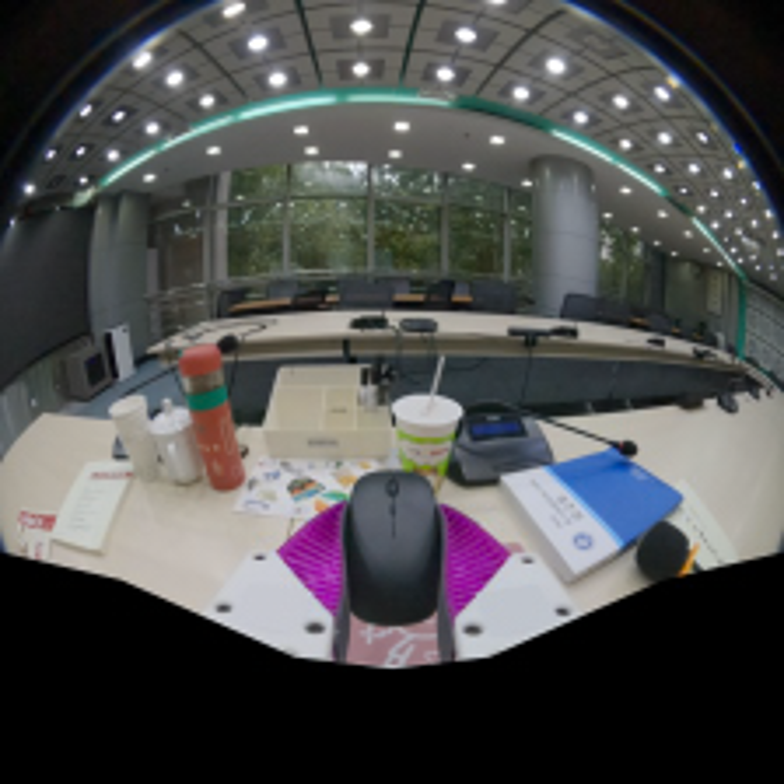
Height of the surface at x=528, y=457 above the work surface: 2.3 centimeters
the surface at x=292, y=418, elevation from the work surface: 5.8 centimeters
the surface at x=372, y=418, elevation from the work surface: 6.1 centimeters
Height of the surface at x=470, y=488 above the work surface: 0.0 centimeters
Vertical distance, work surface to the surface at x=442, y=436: 11.1 centimeters
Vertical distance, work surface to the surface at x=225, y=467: 4.6 centimeters
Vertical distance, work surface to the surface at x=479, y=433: 5.0 centimeters
